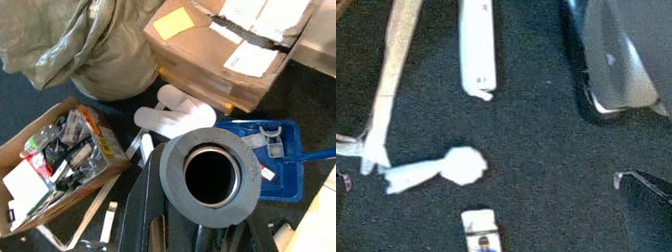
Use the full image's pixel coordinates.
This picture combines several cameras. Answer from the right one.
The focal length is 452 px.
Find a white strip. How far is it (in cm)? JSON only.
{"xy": [474, 28], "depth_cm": 56.5}
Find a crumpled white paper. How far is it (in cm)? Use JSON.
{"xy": [436, 169], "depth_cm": 62.3}
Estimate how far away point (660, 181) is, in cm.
9.6
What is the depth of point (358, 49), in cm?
60.4
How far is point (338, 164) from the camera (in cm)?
64.8
